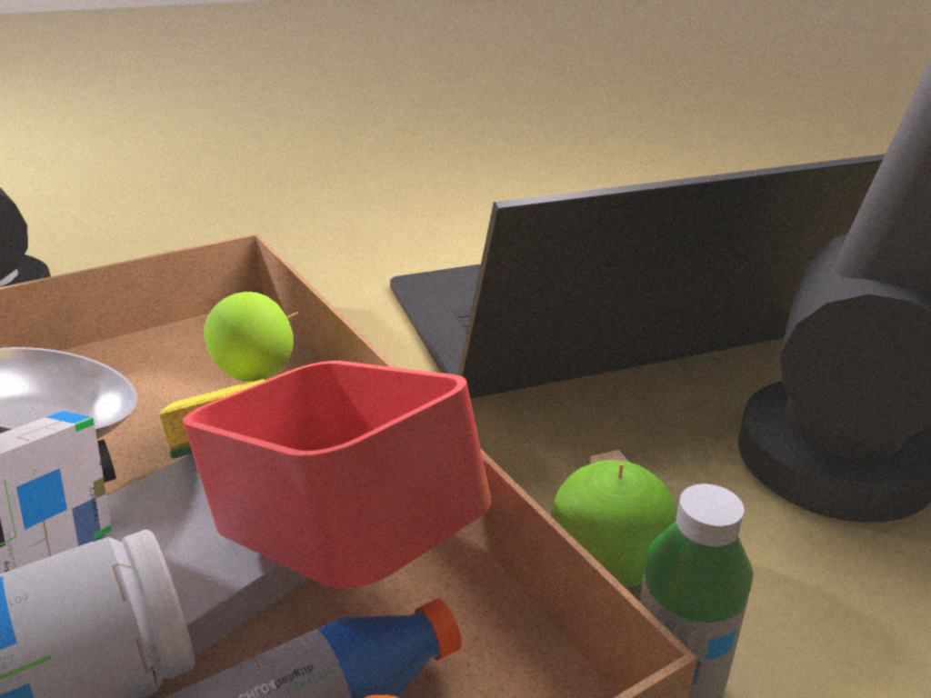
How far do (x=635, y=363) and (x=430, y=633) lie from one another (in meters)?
0.38

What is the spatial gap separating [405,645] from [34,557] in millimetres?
223

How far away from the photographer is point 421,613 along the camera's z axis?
1.489ft

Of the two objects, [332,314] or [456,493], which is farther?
[332,314]

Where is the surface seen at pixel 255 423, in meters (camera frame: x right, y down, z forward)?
(-0.133, 0.047, 0.524)

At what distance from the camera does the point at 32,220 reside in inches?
41.42

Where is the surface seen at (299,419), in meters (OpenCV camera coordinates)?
(-0.109, 0.046, 0.545)

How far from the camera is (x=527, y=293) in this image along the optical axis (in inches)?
24.18

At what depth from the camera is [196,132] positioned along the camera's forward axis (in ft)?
4.56

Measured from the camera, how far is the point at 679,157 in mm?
1279

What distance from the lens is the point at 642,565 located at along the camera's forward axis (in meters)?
0.49

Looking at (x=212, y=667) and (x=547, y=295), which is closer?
(x=212, y=667)

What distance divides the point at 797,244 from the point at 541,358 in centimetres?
22.8

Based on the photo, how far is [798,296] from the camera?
588 mm

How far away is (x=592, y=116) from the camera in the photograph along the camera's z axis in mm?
1480

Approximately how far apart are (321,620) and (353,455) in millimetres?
162
